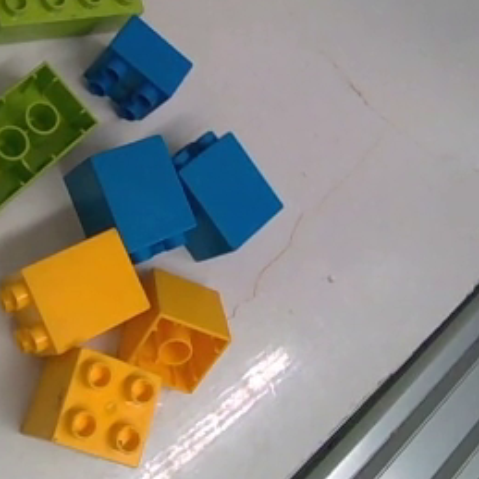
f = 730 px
Sweeping your eyes across the image from right to left, which do you reach first, the long green lego @ (19, 135) or the small blue brick @ (139, 71)? Answer in JSON. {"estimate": "the small blue brick"}
Going left to right through the image, is the long green lego @ (19, 135) the first of the small blue brick @ (139, 71) and the long green lego @ (19, 135) you would count? Answer in JSON. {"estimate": "yes"}
